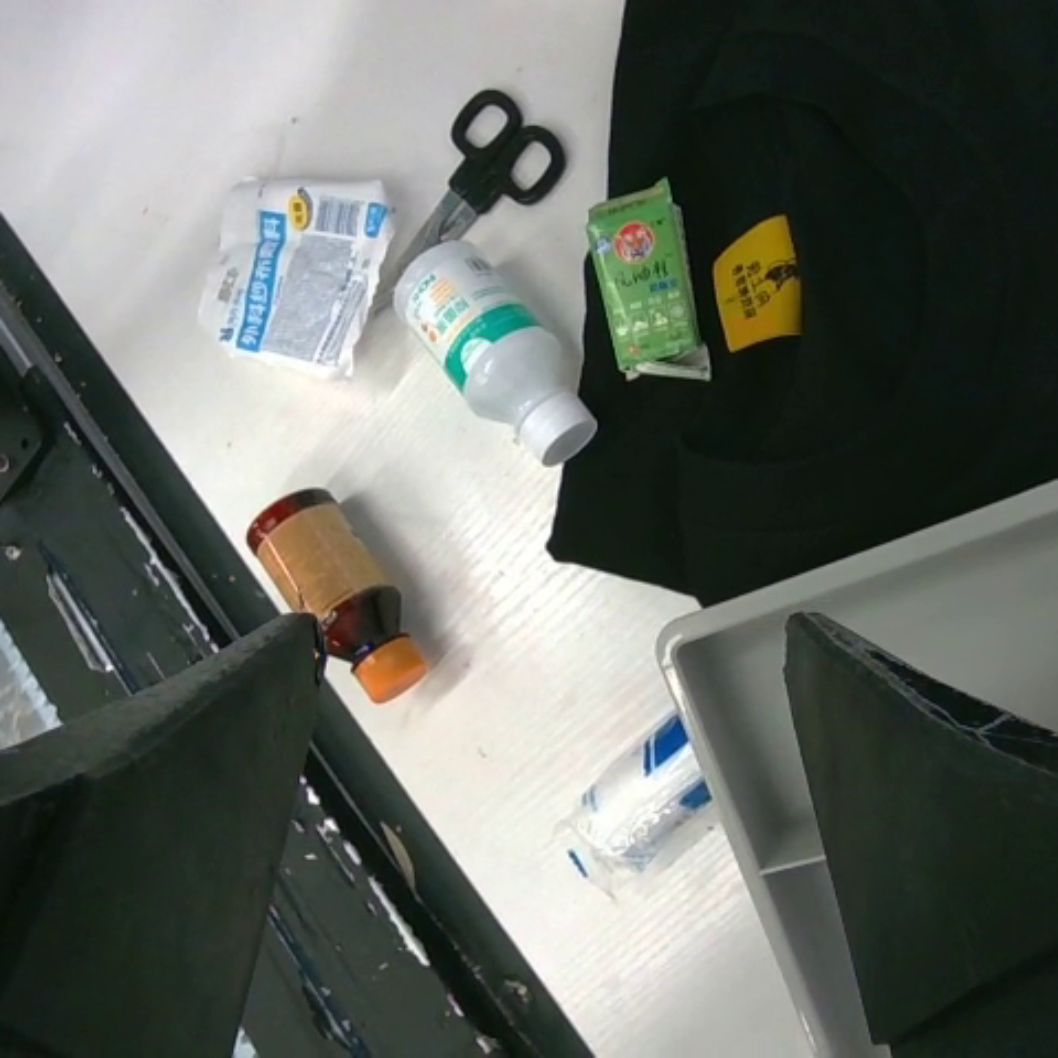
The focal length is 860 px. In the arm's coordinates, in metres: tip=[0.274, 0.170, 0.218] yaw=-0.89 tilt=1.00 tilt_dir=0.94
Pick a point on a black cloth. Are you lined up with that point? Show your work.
Black cloth: pixel (1019, 188)
Going straight down, the gripper lands at: (719, 608)
Error right in the picture ~ 0.096 m
Error up in the picture ~ 0.139 m
Picture right, in the arm's axes = (cos(yaw), sin(yaw)) = (cos(-0.89), sin(-0.89)) = (0.629, -0.777)
Picture up, in the arm's axes = (-sin(yaw), cos(yaw)) = (0.777, 0.629)
Move = error right * picture right + error up * picture up = 0.096 * (0.629, -0.777) + 0.139 * (0.777, 0.629) = (0.168, 0.013) m
Goal = tip + move = (0.274, 0.170) + (0.168, 0.013) = (0.442, 0.183) m
Length of the move = sqrt(0.168**2 + 0.013**2) = 0.169 m
Lined up (within 0.02 m)? 0.169 >= 0.02, so no
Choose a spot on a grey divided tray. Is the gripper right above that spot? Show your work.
Grey divided tray: pixel (1019, 600)
Going straight down, the gripper lands at: (719, 608)
Error right in the picture ~ 0.092 m
Error up in the picture ~ 0.002 m
Picture right, in the arm's axes = (cos(yaw), sin(yaw)) = (cos(-0.89), sin(-0.89)) = (0.629, -0.777)
Picture up, in the arm's axes = (-sin(yaw), cos(yaw)) = (0.777, 0.629)
Move = error right * picture right + error up * picture up = 0.092 * (0.629, -0.777) + 0.002 * (0.777, 0.629) = (0.059, -0.070) m
Goal = tip + move = (0.274, 0.170) + (0.059, -0.070) = (0.333, 0.100) m
Length of the move = sqrt(0.059**2 + (-0.070)**2) = 0.092 m
Lined up (within 0.02 m)? 0.092 >= 0.02, so no
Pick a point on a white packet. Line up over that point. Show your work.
White packet: pixel (289, 287)
Going straight down, the gripper lands at: (719, 608)
Error right in the picture ~ -0.216 m
Error up in the picture ~ 0.150 m
Picture right, in the arm's axes = (cos(yaw), sin(yaw)) = (cos(-0.89), sin(-0.89)) = (0.629, -0.777)
Picture up, in the arm's axes = (-sin(yaw), cos(yaw)) = (0.777, 0.629)
Move = error right * picture right + error up * picture up = -0.216 * (0.629, -0.777) + 0.150 * (0.777, 0.629) = (-0.019, 0.262) m
Goal = tip + move = (0.274, 0.170) + (-0.019, 0.262) = (0.255, 0.432) m
Length of the move = sqrt((-0.019)**2 + 0.262**2) = 0.263 m
Already lined up (within 0.02 m)? 0.263 >= 0.02, so no
